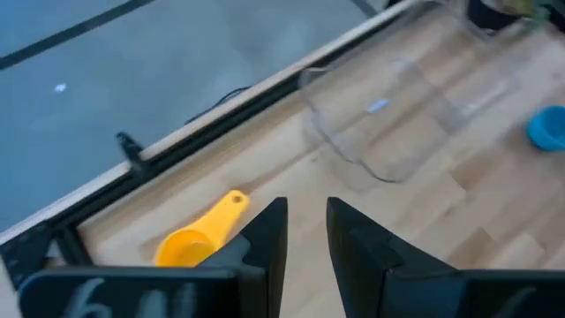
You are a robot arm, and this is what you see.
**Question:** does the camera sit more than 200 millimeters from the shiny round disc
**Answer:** I don't see a shiny round disc.

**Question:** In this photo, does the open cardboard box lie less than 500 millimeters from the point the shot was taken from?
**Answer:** I don't see the open cardboard box anywhere in the frame.

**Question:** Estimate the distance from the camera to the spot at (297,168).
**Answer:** 417 millimeters

